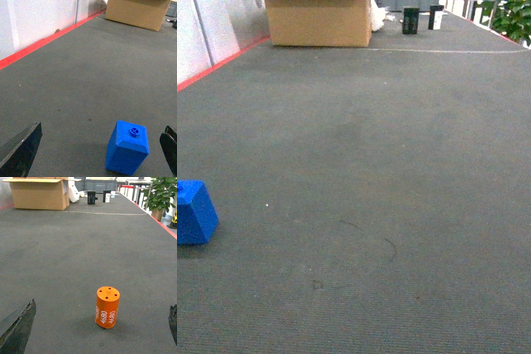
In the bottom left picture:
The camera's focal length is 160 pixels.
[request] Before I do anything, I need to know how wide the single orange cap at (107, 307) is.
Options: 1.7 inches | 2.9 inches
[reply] 1.7 inches
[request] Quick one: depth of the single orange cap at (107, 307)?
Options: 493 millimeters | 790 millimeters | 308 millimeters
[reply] 308 millimeters
